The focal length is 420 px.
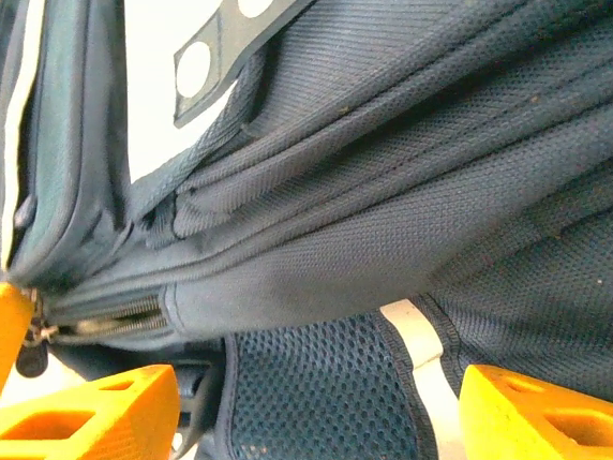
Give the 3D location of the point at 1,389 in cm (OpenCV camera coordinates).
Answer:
(-11.3, 5.9, 15.8)

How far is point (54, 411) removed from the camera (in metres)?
0.073

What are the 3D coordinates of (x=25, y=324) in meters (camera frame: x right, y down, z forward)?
(-0.114, 0.038, 0.172)

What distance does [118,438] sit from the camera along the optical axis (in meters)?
0.070

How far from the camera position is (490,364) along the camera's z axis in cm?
9.1

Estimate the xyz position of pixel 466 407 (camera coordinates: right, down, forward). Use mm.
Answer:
(35, 39, 91)

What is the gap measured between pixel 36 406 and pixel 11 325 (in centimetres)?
11.7

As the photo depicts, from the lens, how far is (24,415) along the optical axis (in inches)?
2.78

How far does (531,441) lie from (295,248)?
0.190 feet

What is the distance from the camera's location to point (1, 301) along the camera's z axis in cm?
16.6

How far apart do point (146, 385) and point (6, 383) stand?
0.395ft

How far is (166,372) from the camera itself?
0.089m

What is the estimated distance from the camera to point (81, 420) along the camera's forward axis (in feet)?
0.240

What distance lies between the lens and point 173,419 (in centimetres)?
9.3

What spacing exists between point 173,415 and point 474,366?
6.6cm

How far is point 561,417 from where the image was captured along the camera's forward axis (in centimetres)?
7.0
